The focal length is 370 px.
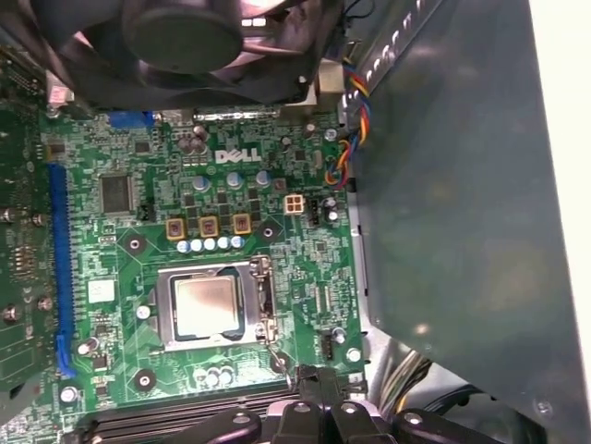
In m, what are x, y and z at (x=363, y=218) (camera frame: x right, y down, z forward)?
(0.041, -0.005, 0.224)

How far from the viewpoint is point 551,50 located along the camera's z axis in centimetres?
8.4

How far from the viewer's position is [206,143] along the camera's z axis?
0.703 feet

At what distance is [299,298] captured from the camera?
21.5 centimetres

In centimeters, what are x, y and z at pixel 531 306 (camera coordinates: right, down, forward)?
(6.1, 2.1, 9.3)

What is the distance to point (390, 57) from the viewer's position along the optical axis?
16.3cm

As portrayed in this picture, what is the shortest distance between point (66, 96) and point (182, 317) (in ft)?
0.421

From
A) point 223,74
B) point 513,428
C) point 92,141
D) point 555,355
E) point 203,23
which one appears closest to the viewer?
point 555,355

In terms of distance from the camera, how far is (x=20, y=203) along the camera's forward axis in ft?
0.539

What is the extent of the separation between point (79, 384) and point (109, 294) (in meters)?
0.050

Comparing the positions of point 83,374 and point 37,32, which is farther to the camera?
point 83,374

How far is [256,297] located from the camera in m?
0.207

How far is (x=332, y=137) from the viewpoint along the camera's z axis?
223 millimetres

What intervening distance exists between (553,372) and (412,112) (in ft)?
0.338

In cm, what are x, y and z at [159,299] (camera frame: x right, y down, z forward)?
(-7.6, 4.0, 20.2)

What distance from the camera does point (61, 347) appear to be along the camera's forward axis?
0.182m

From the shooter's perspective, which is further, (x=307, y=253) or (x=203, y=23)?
(x=307, y=253)

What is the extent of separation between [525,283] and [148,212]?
182mm

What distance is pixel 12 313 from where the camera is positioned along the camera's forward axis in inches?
5.87

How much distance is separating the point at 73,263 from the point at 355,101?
0.185 m

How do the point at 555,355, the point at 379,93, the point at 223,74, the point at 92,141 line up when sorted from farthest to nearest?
the point at 92,141
the point at 379,93
the point at 223,74
the point at 555,355

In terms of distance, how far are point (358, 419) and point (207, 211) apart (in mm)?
145
